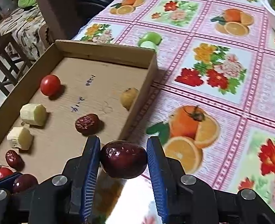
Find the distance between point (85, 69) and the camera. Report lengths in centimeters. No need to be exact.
33 centimeters
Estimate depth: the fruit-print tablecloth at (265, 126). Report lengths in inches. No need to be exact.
8 inches
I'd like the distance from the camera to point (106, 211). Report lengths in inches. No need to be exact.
8 inches
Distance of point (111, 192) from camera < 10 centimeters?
no
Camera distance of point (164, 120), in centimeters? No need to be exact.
25 centimeters
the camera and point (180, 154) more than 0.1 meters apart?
yes
